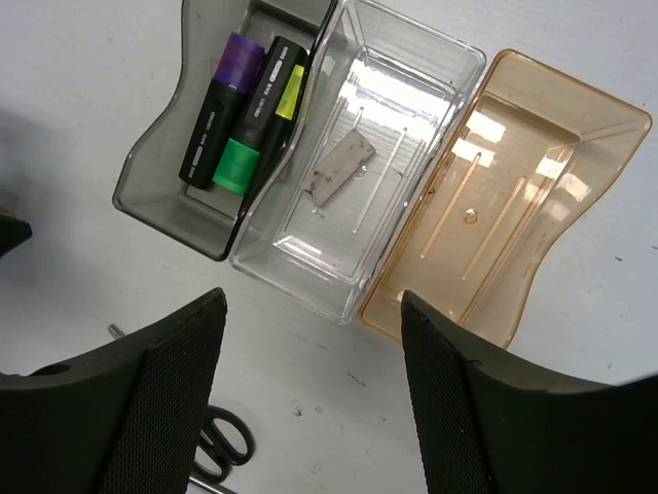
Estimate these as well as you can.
[request] I need to line up with the black-handled scissors. How far sideways, in centimetres?
[reply] left: 8.0 centimetres
[request] How far away from the viewer does the small pale eraser sit, in centimetres?
[reply] 26.6 centimetres
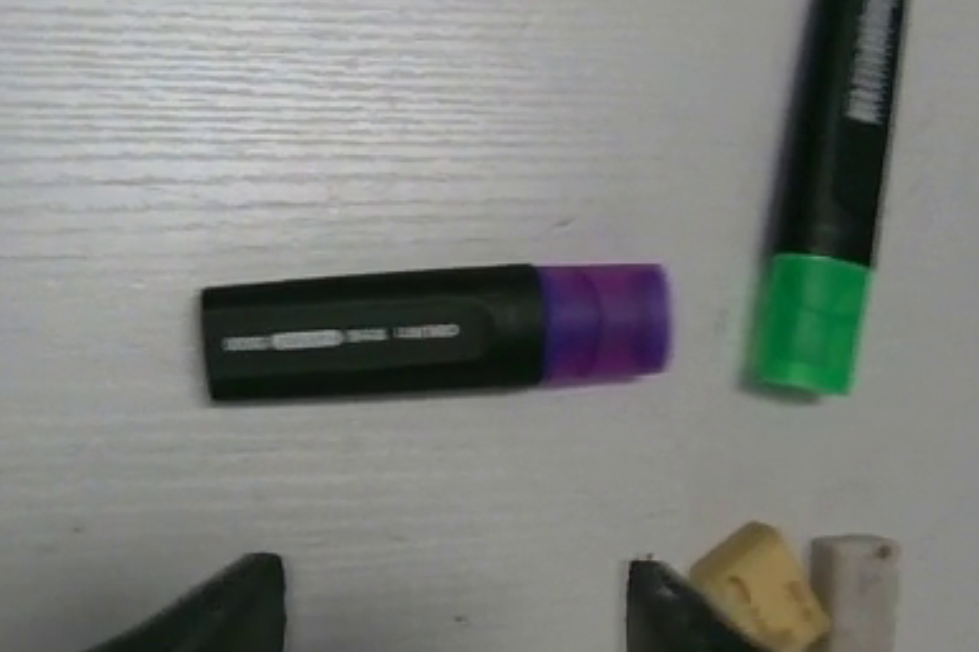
[request] I need to line up with the green highlighter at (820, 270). How far sideways, in centimetres?
[reply] right: 8.5 centimetres
[request] How far away from the viewer does the green highlighter sit, in centimetres?
[reply] 24.0 centimetres
